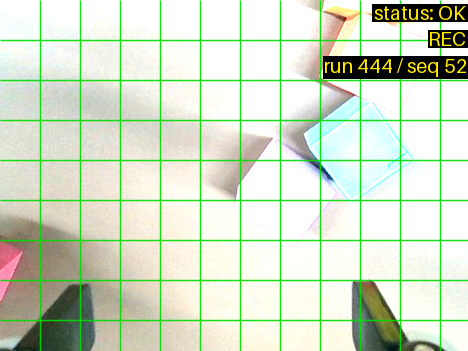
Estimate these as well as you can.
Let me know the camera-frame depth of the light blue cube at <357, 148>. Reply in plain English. 35.7 centimeters or so.
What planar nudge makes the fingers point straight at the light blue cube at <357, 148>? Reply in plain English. The move is 9.8 centimeters to the right and 2.2 centimeters up.
